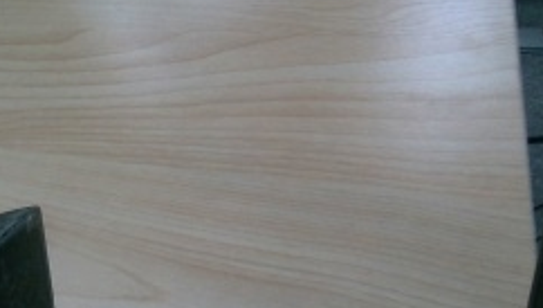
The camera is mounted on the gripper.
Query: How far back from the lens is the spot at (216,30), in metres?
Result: 0.235 metres from the camera.
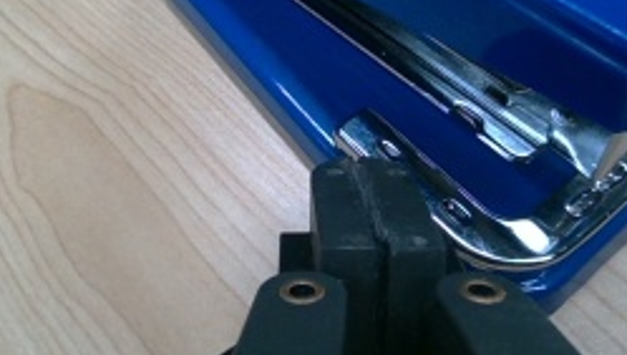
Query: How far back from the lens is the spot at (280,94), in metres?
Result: 0.123 metres from the camera.
